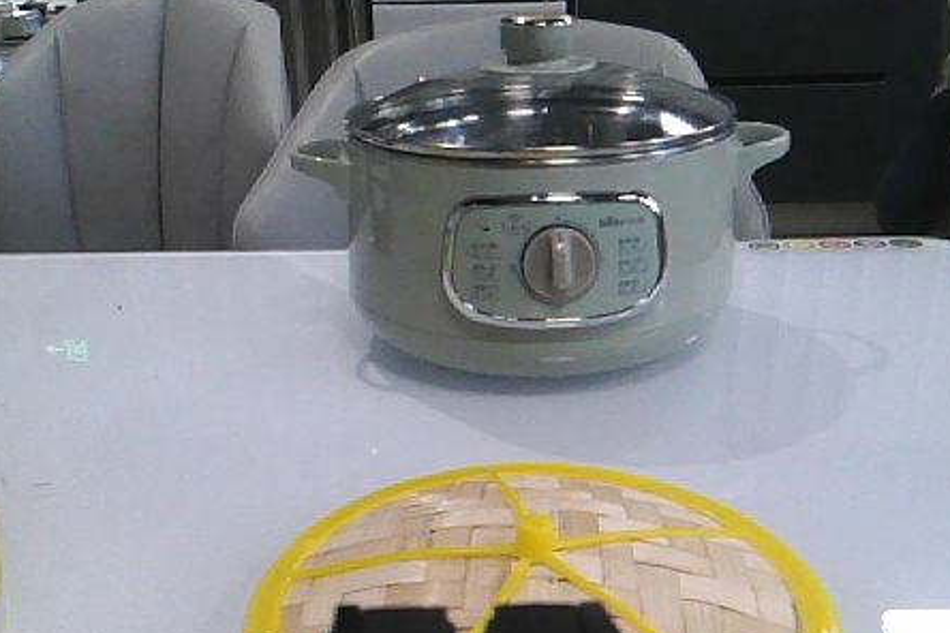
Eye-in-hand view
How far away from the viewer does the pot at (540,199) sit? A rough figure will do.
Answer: 55 centimeters
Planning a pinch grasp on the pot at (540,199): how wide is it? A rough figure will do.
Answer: 25 centimeters
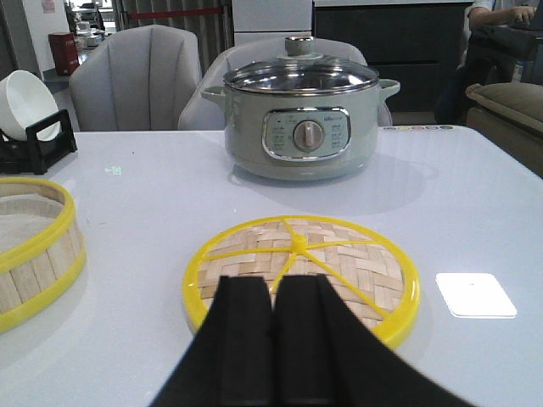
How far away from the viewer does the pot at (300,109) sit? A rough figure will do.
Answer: 55 centimeters
